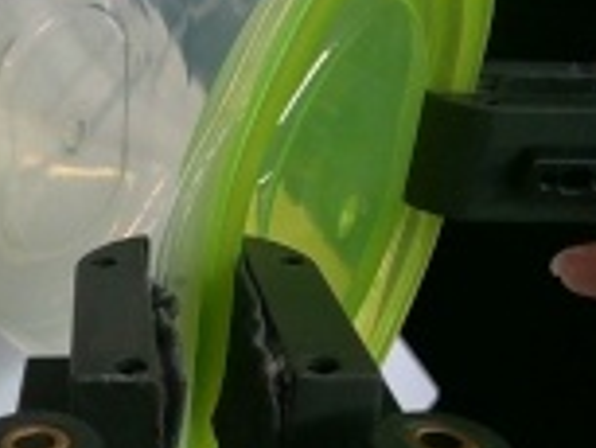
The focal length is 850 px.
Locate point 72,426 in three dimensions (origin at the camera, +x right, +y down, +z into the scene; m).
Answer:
(-0.019, 0.017, 0.068)

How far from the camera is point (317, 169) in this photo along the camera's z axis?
0.557ft

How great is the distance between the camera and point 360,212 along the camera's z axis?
180 millimetres

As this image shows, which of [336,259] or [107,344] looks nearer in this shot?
[107,344]

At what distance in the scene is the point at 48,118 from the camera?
0.16 m

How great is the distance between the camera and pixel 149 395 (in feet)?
0.24

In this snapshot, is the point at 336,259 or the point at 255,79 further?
the point at 336,259

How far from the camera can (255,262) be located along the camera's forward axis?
0.327 ft

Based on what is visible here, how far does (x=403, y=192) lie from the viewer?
182mm

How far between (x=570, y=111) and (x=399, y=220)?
0.123 feet

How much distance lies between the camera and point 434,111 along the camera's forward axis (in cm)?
17.6

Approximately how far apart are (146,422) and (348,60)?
10.0cm

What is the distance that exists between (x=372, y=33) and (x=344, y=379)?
9.5cm

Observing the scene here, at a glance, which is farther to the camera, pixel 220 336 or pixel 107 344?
pixel 220 336

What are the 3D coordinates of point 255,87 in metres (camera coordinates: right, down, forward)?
(-0.005, -0.016, 0.100)

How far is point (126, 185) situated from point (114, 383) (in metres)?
0.07

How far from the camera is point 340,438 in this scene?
3.03 inches
